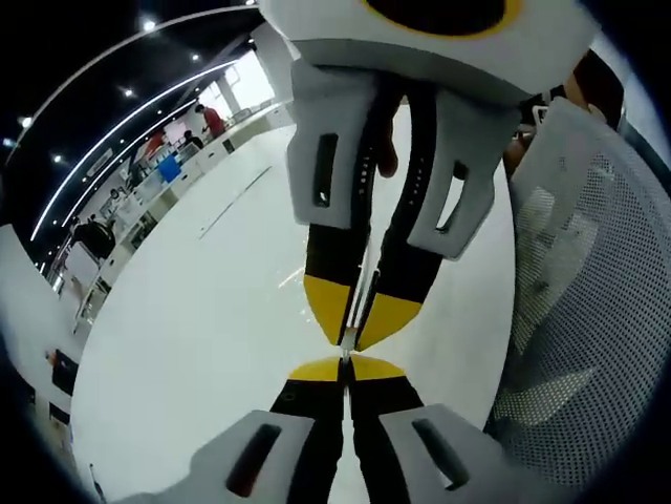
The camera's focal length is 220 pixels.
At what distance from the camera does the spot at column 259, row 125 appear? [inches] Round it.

Around 102 inches.

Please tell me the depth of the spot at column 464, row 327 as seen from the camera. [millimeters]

It's 167 millimeters away.

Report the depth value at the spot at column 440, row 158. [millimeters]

It's about 70 millimeters away.

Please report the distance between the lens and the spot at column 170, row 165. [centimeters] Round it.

167 centimeters.

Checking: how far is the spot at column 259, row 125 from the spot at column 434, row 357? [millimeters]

About 3298 millimeters, straight-line.

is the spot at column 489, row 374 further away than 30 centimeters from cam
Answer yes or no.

no

